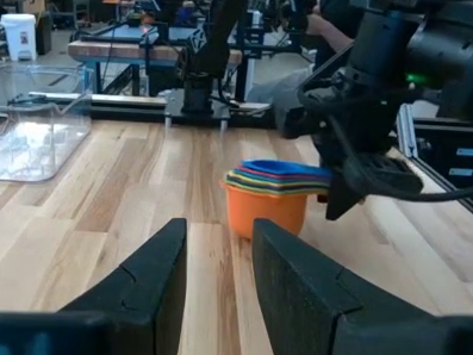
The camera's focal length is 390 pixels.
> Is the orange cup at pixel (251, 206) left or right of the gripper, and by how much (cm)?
5.0 right
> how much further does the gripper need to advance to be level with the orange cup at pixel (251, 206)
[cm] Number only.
25.0
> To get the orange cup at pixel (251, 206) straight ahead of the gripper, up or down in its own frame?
down
